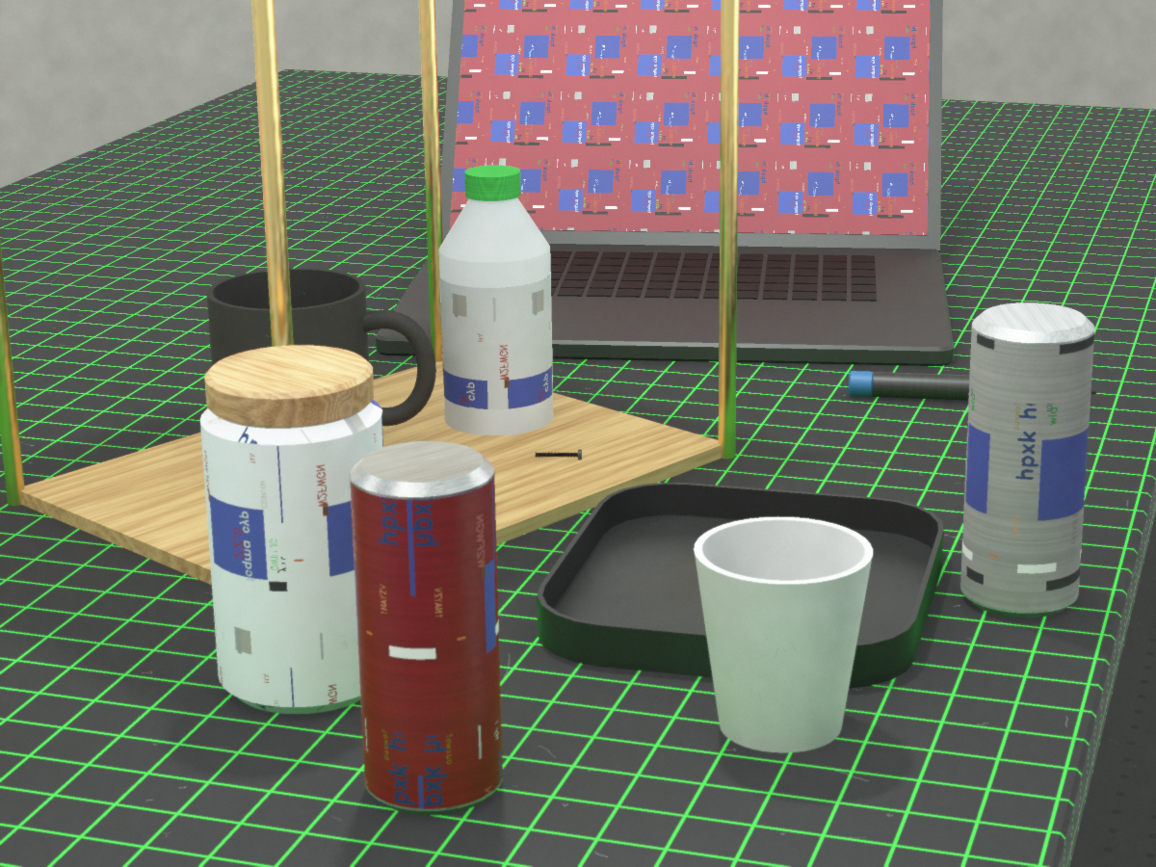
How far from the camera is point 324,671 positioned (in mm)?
950

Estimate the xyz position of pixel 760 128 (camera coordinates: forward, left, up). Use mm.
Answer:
(1647, -129, 216)

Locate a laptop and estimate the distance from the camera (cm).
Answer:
(651, 173), 164.6 cm

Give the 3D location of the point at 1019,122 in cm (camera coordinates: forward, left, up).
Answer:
(207.1, -39.4, 27.7)

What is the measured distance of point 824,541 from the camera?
94.5cm

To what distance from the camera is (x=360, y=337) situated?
121.0 centimetres

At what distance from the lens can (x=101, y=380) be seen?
4.576ft

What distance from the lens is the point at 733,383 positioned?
123.5cm

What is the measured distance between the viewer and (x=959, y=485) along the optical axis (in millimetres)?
1205

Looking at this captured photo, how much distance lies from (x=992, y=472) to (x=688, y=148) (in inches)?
26.39

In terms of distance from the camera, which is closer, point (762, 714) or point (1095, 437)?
point (762, 714)

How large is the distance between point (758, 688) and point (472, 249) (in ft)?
1.322

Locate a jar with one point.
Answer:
(286,521)

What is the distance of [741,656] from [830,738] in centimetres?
5.5

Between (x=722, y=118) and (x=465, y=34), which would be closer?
(x=722, y=118)

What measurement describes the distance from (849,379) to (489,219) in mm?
241

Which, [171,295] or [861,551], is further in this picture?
[171,295]

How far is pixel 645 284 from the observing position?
1.535 m

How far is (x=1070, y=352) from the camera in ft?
3.283
